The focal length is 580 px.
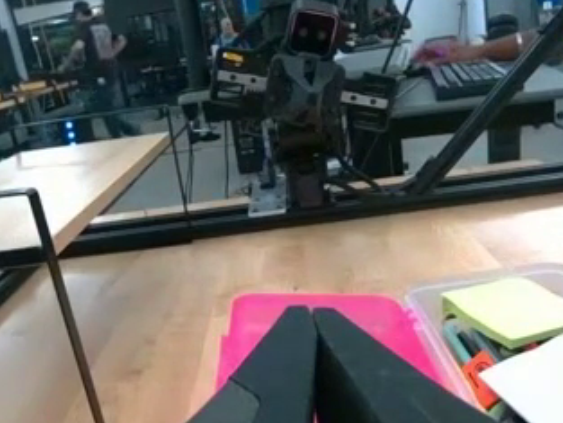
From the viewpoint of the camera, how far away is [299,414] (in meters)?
0.07

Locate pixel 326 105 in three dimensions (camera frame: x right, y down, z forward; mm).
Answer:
(42, -101, 561)

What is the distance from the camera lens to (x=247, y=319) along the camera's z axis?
457mm

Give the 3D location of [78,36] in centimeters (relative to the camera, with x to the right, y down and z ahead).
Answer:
(-139.7, -119.4, 397.8)

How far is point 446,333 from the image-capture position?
0.44 meters

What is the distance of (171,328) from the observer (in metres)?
0.53

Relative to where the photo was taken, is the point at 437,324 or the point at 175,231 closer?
the point at 437,324

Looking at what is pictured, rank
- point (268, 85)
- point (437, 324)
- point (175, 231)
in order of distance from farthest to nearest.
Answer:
1. point (175, 231)
2. point (268, 85)
3. point (437, 324)

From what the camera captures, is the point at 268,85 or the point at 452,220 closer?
the point at 268,85

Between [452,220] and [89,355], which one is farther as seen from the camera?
[452,220]

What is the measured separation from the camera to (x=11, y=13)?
3.98 m

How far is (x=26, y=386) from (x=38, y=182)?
17.9 centimetres

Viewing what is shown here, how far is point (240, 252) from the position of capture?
2.294 ft

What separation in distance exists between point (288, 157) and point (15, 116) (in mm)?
3712

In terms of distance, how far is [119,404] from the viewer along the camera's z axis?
0.43m

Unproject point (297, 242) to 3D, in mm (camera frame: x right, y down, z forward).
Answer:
(19, 38, 707)

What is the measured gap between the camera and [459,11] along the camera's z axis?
3803mm

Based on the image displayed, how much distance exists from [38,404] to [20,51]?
416.8 centimetres

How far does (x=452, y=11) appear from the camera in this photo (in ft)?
12.48

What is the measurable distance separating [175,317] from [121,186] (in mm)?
141

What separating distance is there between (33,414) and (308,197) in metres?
0.45

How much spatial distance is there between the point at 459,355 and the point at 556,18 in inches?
19.29

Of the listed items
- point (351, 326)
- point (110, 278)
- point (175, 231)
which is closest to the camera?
point (351, 326)
